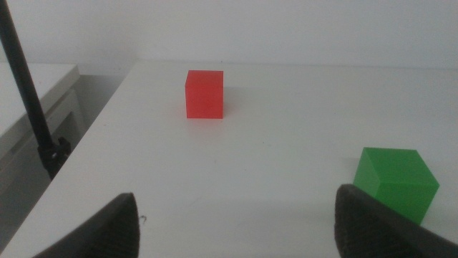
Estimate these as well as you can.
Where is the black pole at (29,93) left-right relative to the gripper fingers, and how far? That's 25.8cm to the left.
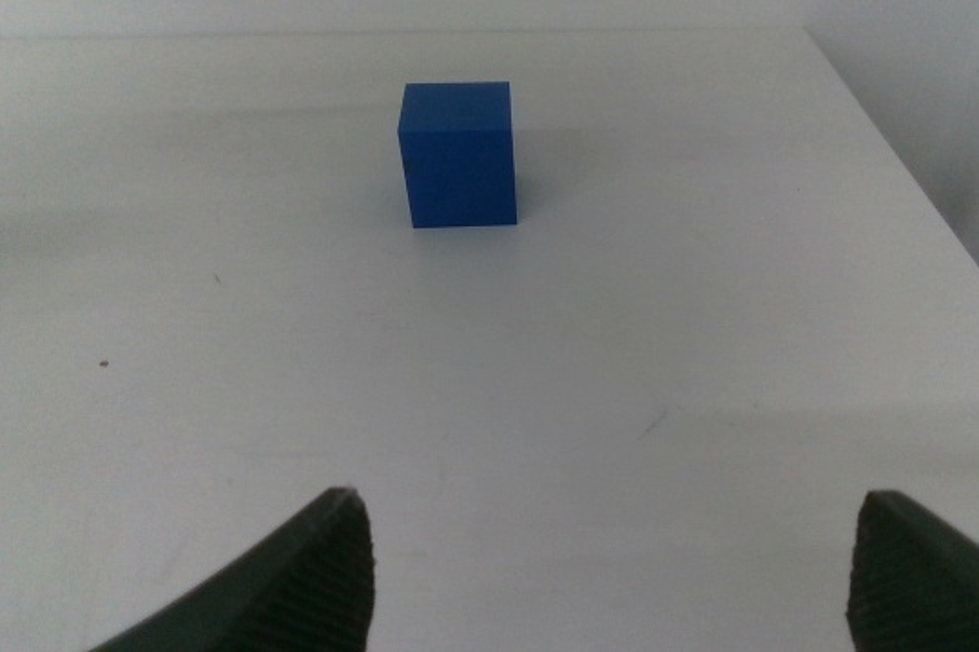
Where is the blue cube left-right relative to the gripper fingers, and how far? That's 5.7cm to the left.
